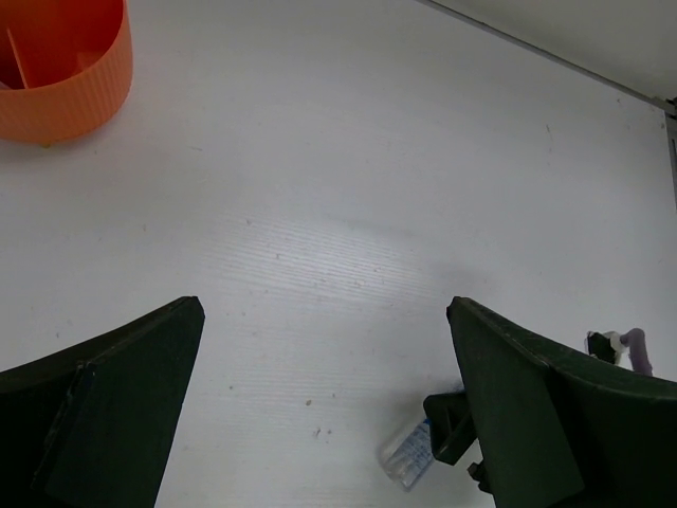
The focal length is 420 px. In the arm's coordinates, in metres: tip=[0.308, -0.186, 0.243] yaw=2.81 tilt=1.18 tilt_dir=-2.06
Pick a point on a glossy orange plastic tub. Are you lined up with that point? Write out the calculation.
Glossy orange plastic tub: at (65, 48)
Spot straight below the gripper: (236, 342)
Error right in the image: about -0.143 m
Error up in the image: about 0.201 m
Image right, in the arm's axes = (cos(yaw), sin(yaw)) = (cos(2.81), sin(2.81)) = (-0.946, 0.326)
Image up, in the arm's axes = (-sin(yaw), cos(yaw)) = (-0.326, -0.946)
Move = error right * image right + error up * image up = -0.143 * (-0.946, 0.326) + 0.201 * (-0.326, -0.946) = (0.070, -0.237) m
Target = tip + move = (0.308, -0.186) + (0.070, -0.237) = (0.378, -0.423) m
Distance to move = sqrt(0.070^2 + (-0.237)^2) = 0.247 m
Lined up (within 0.02 m)? 0.247 >= 0.02, so no
